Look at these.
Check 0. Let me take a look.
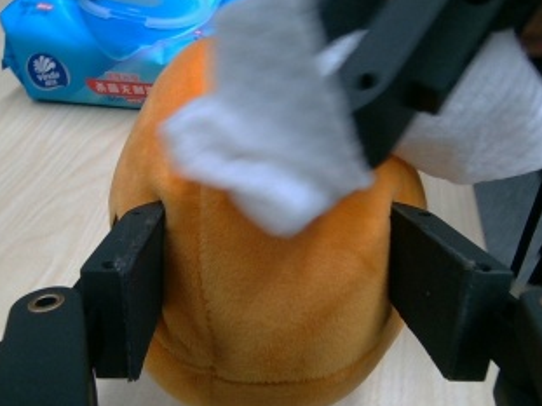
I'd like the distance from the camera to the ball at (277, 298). 0.081 m
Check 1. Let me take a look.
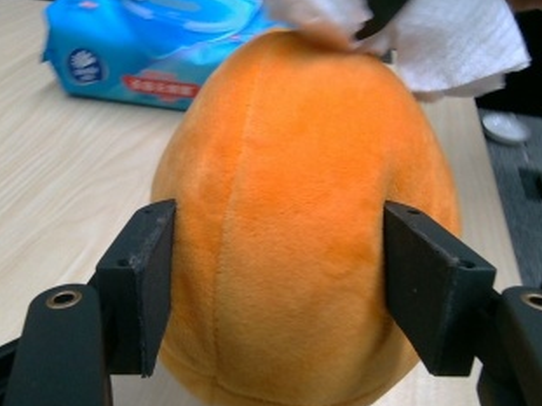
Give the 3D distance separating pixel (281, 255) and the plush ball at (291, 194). 0.014 m
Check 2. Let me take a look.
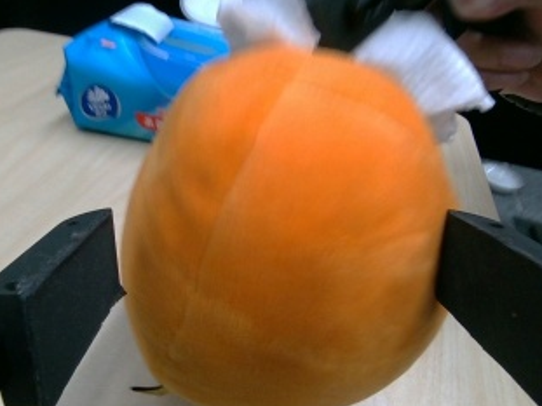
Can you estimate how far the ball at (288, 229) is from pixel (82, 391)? 0.135 m
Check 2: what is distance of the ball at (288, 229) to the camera 0.075 m
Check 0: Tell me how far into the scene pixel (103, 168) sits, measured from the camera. 0.247 m
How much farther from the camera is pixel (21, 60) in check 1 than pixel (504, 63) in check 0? 0.268 m
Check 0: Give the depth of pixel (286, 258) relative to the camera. 0.089 m
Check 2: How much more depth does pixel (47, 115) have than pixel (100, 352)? 0.156 m
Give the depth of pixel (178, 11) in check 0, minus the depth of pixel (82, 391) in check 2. 0.125 m
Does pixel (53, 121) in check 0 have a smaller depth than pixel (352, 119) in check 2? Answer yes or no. no
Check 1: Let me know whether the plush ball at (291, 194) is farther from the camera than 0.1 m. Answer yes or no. no
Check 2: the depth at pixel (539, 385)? 0.072 m
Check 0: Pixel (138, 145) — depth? 0.091 m
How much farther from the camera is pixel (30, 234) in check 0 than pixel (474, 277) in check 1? 0.138 m
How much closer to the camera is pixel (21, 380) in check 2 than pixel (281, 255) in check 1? 0.021 m
